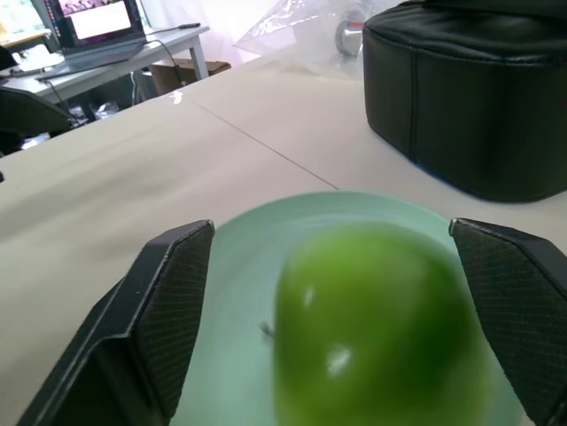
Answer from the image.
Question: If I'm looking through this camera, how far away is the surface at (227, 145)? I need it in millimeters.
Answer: 413 millimeters.

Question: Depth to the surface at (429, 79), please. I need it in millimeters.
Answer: 250 millimeters.

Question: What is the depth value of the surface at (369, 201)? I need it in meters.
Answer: 0.242 meters.

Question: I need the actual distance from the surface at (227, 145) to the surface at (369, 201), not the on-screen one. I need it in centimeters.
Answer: 22.3 centimeters.

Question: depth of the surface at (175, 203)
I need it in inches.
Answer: 12.9 inches.

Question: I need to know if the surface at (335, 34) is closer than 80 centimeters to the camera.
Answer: Yes.

